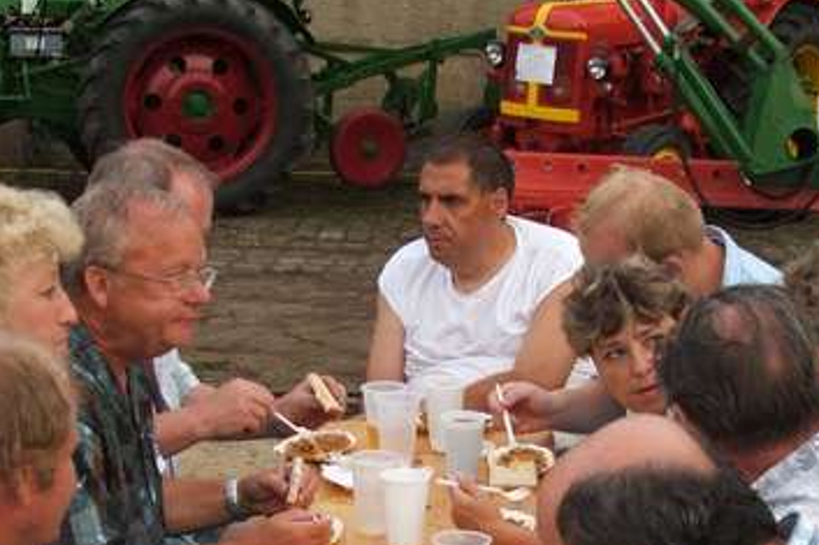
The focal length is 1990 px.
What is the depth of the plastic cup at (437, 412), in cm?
452.7
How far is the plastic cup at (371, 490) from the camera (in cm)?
383.7
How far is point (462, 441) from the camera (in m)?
4.227
